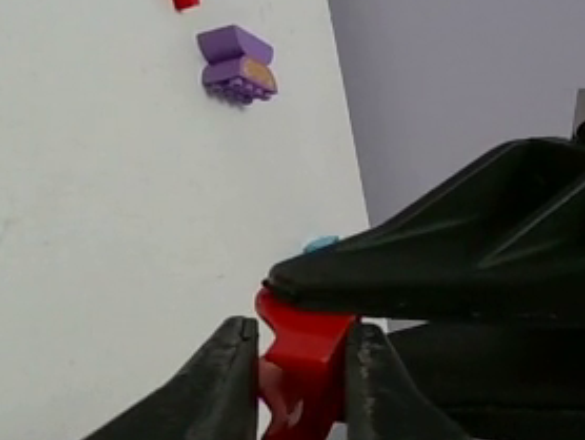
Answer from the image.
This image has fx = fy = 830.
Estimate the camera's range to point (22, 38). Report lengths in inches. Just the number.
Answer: 17.3
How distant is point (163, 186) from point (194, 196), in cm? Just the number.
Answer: 3.9
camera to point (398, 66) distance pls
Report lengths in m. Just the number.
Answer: 0.946
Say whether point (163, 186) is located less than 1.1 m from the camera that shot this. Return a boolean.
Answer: true
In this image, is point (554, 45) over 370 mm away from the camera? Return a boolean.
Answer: true
